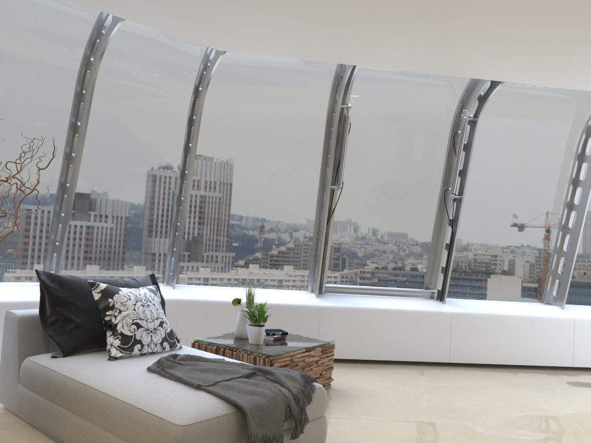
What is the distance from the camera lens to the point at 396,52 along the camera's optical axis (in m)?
4.18

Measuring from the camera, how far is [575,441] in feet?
12.1

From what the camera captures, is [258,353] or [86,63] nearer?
[258,353]

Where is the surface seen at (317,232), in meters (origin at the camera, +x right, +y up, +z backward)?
(0.26, -0.13, -5.99)

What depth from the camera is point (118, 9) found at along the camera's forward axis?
146 inches

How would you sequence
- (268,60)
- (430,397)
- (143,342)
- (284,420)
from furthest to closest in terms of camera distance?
1. (268,60)
2. (430,397)
3. (143,342)
4. (284,420)

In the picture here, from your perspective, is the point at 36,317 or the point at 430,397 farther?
the point at 430,397

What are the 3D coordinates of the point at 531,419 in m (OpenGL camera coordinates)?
(1.91, -1.60, -4.14)

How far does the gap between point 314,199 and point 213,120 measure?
1.43 meters

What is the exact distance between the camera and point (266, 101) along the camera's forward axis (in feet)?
18.3

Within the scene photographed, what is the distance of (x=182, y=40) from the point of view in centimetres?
491

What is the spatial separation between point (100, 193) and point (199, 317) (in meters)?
1.65

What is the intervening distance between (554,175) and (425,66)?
109 inches

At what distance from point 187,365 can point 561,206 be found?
16.8ft

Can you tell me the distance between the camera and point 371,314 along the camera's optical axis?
576cm

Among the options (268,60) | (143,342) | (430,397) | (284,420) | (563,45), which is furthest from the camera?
(268,60)

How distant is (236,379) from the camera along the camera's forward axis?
295 cm

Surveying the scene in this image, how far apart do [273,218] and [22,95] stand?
2800 millimetres

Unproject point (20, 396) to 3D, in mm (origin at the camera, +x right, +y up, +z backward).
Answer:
(-1825, -1162, -3396)

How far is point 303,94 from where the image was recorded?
18.3ft

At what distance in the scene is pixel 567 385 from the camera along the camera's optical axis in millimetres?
5369

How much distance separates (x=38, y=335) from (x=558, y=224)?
19.1 feet

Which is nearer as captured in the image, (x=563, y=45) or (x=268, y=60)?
(x=563, y=45)
